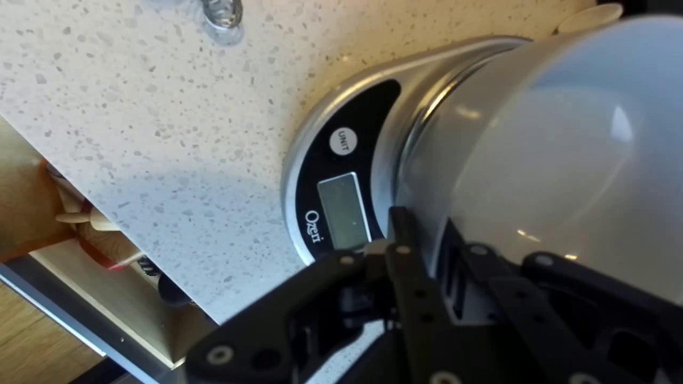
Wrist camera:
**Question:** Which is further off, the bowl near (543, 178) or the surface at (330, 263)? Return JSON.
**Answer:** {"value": "bowl near (543, 178)"}

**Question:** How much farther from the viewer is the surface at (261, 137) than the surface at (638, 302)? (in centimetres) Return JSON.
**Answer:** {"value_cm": 12.1}

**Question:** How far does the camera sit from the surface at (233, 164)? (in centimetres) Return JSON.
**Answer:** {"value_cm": 22.4}

